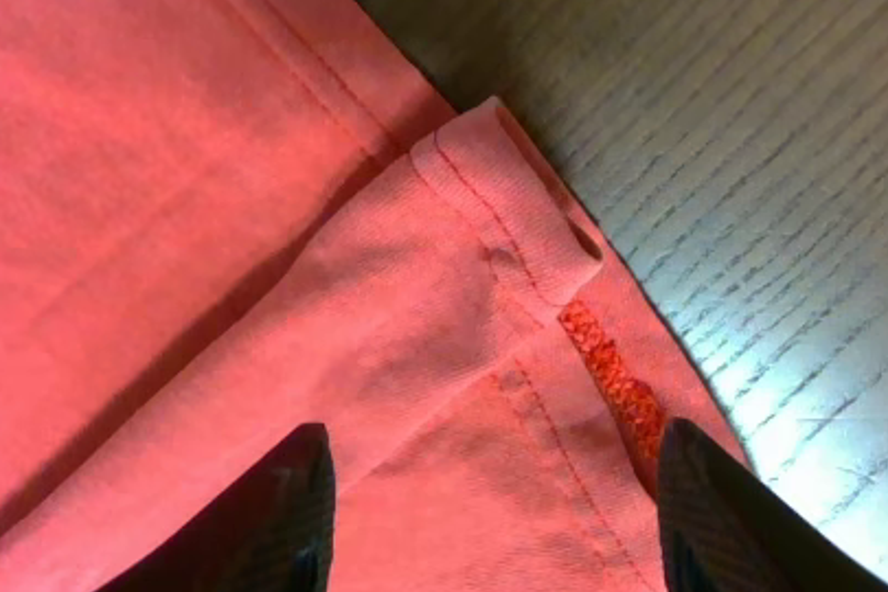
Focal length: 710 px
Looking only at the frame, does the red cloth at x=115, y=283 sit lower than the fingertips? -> No.
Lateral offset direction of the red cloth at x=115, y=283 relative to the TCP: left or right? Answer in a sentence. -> The answer is left.
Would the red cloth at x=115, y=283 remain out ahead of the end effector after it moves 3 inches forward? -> no
